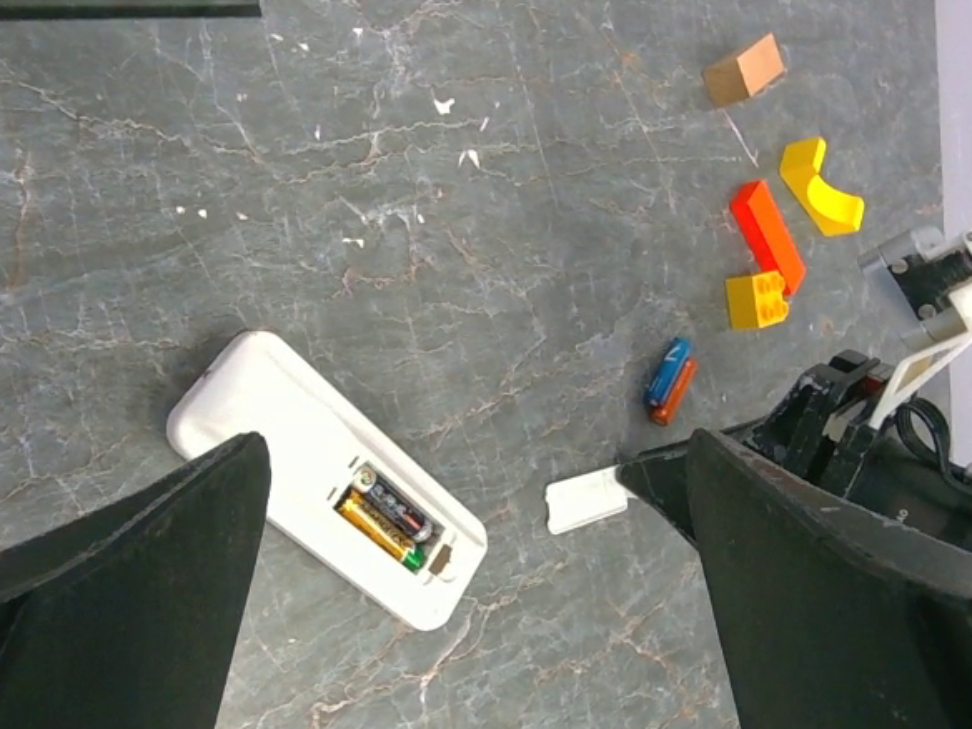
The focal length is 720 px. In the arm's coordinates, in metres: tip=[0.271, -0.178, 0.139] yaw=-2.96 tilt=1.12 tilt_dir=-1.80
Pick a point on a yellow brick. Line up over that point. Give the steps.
Yellow brick: pixel (756, 290)
Where the gripper would land: (244, 441)
Error right in the image ≈ 0.300 m
Error up in the image ≈ 0.082 m
Image right, in the arm's axes = (cos(yaw), sin(yaw)) = (cos(-2.96), sin(-2.96)) = (-0.984, -0.181)
Image up, in the arm's axes = (-sin(yaw), cos(yaw)) = (0.181, -0.984)
Move = error right * image right + error up * image up = 0.300 * (-0.984, -0.181) + 0.082 * (0.181, -0.984) = (-0.280, -0.135) m
Goal = tip + move = (0.271, -0.178) + (-0.280, -0.135) = (-0.009, -0.313) m
Distance to move = sqrt((-0.280)^2 + (-0.135)^2) = 0.311 m
Already lined up (within 0.02 m)? 0.311 >= 0.02, so no
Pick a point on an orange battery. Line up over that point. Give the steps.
Orange battery: pixel (663, 415)
Where the gripper would land: (244, 441)
Error right in the image ≈ 0.223 m
Error up in the image ≈ 0.009 m
Image right, in the arm's axes = (cos(yaw), sin(yaw)) = (cos(-2.96), sin(-2.96)) = (-0.984, -0.181)
Image up, in the arm's axes = (-sin(yaw), cos(yaw)) = (0.181, -0.984)
Move = error right * image right + error up * image up = 0.223 * (-0.984, -0.181) + 0.009 * (0.181, -0.984) = (-0.218, -0.049) m
Goal = tip + move = (0.271, -0.178) + (-0.218, -0.049) = (0.053, -0.227) m
Distance to move = sqrt((-0.218)^2 + (-0.049)^2) = 0.223 m
Already lined up (within 0.02 m)? 0.223 >= 0.02, so no
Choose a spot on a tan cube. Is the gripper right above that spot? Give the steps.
Tan cube: pixel (736, 79)
Where the gripper would land: (244, 441)
Error right in the image ≈ 0.278 m
Error up in the image ≈ 0.205 m
Image right, in the arm's axes = (cos(yaw), sin(yaw)) = (cos(-2.96), sin(-2.96)) = (-0.984, -0.181)
Image up, in the arm's axes = (-sin(yaw), cos(yaw)) = (0.181, -0.984)
Move = error right * image right + error up * image up = 0.278 * (-0.984, -0.181) + 0.205 * (0.181, -0.984) = (-0.236, -0.252) m
Goal = tip + move = (0.271, -0.178) + (-0.236, -0.252) = (0.035, -0.430) m
Distance to move = sqrt((-0.236)^2 + (-0.252)^2) = 0.345 m
Lined up (within 0.02 m)? 0.345 >= 0.02, so no
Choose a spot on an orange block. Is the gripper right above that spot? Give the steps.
Orange block: pixel (751, 207)
Where the gripper would land: (244, 441)
Error right in the image ≈ 0.306 m
Error up in the image ≈ 0.136 m
Image right, in the arm's axes = (cos(yaw), sin(yaw)) = (cos(-2.96), sin(-2.96)) = (-0.984, -0.181)
Image up, in the arm's axes = (-sin(yaw), cos(yaw)) = (0.181, -0.984)
Move = error right * image right + error up * image up = 0.306 * (-0.984, -0.181) + 0.136 * (0.181, -0.984) = (-0.276, -0.189) m
Goal = tip + move = (0.271, -0.178) + (-0.276, -0.189) = (-0.005, -0.367) m
Distance to move = sqrt((-0.276)^2 + (-0.189)^2) = 0.335 m
Lined up (within 0.02 m)? 0.335 >= 0.02, so no
